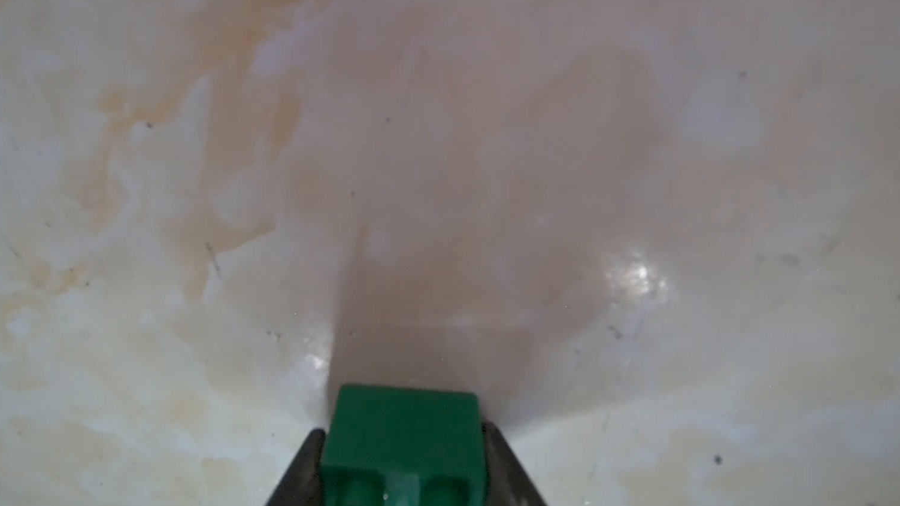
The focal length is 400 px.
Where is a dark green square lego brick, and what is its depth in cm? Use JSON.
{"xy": [404, 460], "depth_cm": 7.7}
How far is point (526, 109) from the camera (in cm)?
7.0
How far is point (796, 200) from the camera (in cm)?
7.1
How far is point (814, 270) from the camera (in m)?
0.075
